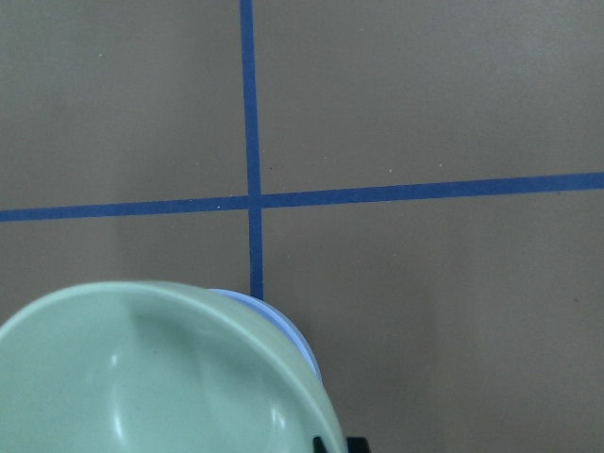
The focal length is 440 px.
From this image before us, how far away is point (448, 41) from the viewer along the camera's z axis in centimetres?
29.0

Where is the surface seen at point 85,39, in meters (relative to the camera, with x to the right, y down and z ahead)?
(-0.183, -0.157, 0.366)

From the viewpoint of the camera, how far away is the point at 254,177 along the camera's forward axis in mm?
322

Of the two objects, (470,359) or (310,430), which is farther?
(470,359)

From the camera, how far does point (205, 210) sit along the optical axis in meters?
0.331

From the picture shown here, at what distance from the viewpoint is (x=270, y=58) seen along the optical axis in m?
0.322

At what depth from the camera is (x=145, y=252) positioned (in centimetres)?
34.3

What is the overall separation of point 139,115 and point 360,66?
179 millimetres

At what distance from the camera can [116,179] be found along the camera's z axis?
35.3 cm

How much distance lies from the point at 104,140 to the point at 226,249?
141 millimetres

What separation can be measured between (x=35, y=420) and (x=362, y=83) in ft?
0.875

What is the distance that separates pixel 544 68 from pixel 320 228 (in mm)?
176

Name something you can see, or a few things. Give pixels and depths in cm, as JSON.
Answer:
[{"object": "green bowl", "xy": [142, 378], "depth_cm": 19.1}]

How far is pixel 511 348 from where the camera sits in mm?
274

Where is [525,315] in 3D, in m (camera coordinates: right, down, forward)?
(0.140, 0.057, 0.273)

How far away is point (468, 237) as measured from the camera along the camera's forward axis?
28.3 centimetres

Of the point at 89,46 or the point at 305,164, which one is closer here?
the point at 305,164

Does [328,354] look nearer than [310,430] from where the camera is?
No
